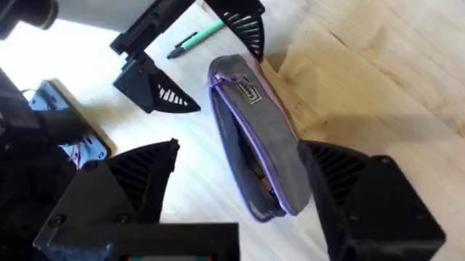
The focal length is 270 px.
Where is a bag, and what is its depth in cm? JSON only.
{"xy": [254, 138], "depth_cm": 30.0}
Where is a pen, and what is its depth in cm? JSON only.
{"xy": [196, 40], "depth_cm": 41.1}
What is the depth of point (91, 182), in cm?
13.2
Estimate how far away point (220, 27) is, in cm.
40.2
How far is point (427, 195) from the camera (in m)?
0.33
